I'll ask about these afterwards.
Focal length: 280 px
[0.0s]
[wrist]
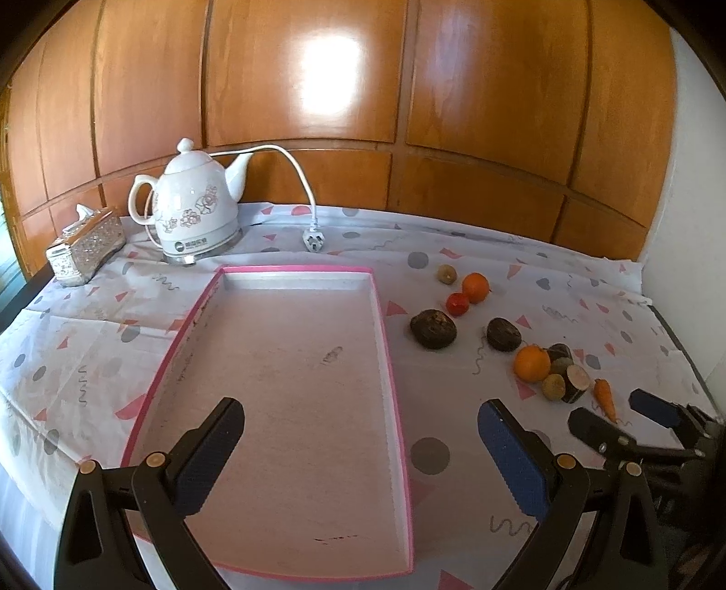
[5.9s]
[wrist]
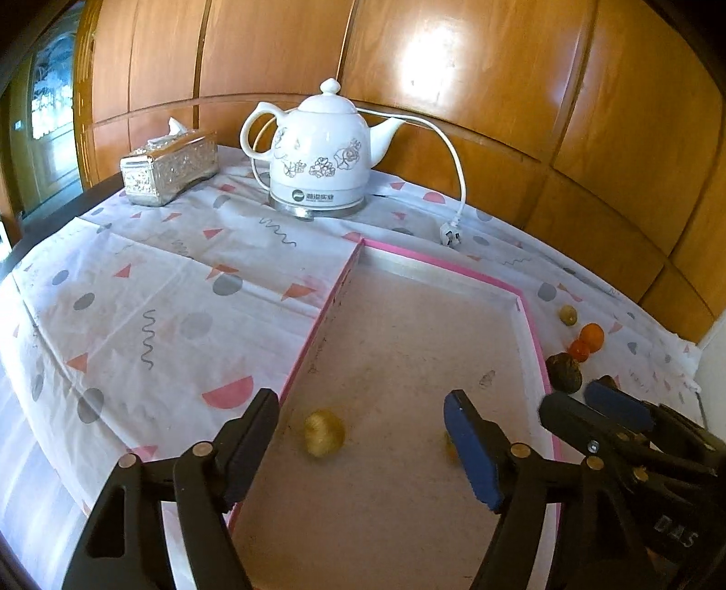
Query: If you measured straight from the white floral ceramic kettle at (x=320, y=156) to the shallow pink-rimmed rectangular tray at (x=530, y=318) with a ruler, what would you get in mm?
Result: 305
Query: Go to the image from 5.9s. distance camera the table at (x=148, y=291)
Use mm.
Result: 222
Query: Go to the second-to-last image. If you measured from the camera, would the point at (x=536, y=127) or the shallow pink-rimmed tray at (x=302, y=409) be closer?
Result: shallow pink-rimmed tray at (x=302, y=409)
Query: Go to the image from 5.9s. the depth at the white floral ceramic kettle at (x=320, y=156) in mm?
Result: 320
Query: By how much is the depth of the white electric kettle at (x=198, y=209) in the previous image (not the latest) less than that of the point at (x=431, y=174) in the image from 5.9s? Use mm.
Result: 108
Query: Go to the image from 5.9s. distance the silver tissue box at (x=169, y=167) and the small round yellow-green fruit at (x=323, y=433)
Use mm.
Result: 464
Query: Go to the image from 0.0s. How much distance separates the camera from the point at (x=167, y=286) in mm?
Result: 319
